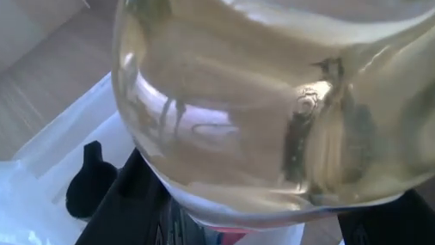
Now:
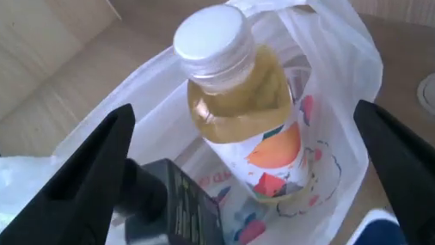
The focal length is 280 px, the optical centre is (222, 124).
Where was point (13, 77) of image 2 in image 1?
out of view
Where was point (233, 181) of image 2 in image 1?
hidden
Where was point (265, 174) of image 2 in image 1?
moved
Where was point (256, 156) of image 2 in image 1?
moved
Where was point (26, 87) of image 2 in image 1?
out of view
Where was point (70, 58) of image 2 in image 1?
[32, 49]
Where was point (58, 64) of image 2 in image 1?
[19, 54]
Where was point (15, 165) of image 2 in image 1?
out of view
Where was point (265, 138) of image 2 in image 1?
moved
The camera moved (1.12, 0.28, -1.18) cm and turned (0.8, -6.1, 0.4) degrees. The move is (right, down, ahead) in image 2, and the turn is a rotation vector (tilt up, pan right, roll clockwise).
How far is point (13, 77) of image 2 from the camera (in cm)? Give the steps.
Same point in image 1: out of view, so can't triangulate
Depth: about 52.2 cm
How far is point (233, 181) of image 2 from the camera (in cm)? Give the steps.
Same point in image 1: hidden, so can't triangulate
Depth: about 28.6 cm
